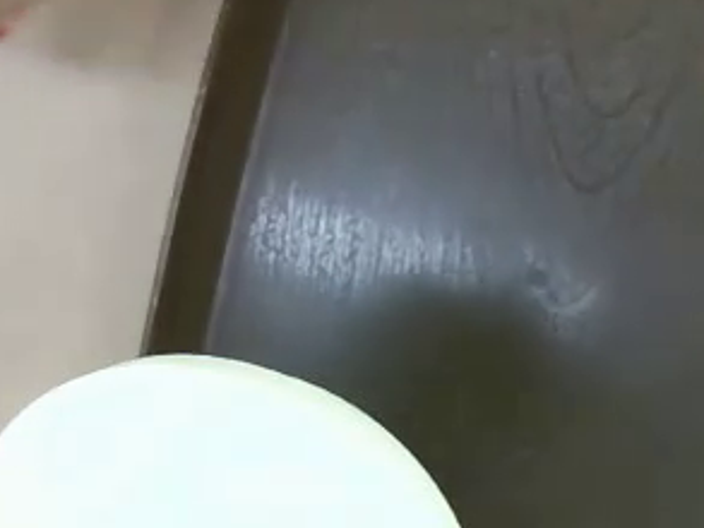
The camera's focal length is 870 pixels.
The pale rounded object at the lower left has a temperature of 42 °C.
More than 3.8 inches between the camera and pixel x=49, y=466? yes
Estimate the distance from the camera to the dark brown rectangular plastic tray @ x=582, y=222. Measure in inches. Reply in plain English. That's 13.3 inches.
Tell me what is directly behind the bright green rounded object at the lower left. The rounded object at the lower left is white rather than bright green, and a dark brown surface with a straight edge is behind it.
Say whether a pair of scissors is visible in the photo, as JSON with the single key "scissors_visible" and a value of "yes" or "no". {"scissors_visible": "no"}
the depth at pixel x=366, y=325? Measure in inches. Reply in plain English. About 13.8 inches from the camera.
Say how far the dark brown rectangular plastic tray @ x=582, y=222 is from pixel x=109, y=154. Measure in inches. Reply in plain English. I get 7.9 inches.
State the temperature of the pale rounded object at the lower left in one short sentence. The pale rounded object's temperature is 42 °C.
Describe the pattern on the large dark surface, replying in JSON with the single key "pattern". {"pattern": "wood grain"}
